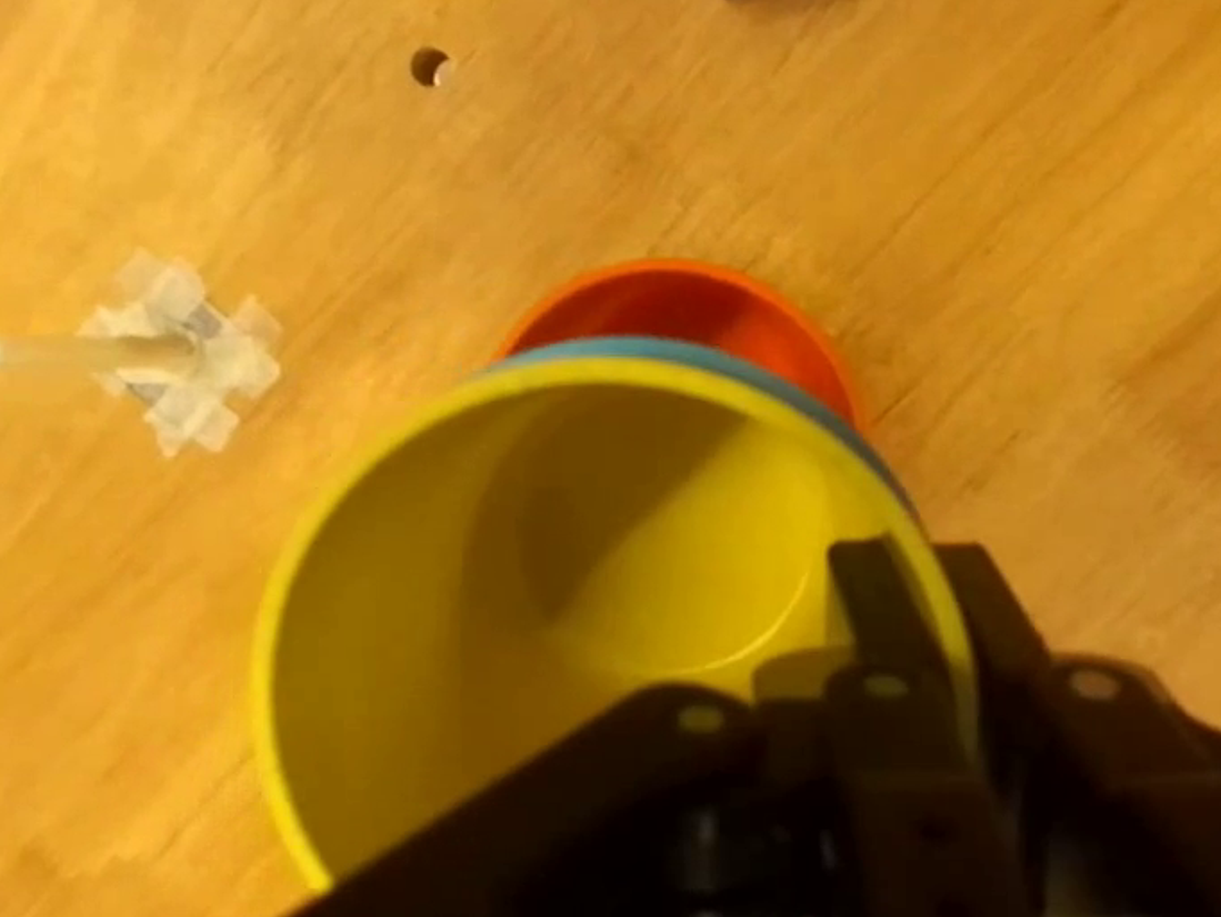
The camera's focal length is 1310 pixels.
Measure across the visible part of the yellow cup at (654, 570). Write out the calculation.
Real size ≈ 7.9 cm
Edge pixels: (252, 666), (907, 511)
Size in pixels = √((907 - 252)² + (666 - 511)²) = 673 px
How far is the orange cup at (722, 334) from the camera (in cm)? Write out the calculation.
Real size ≈ 6.4 cm
Edge pixels: (547, 297), (841, 360)
Size in pixels = √((841 - 547)² + (360 - 297)²) = 301 px
Distance from the camera = focal length × real size / size in pixels = 1310 × 6.4 / 301 = 27.9 cm
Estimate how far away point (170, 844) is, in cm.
37.9
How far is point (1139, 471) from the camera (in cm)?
33.3
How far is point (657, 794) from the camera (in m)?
0.109
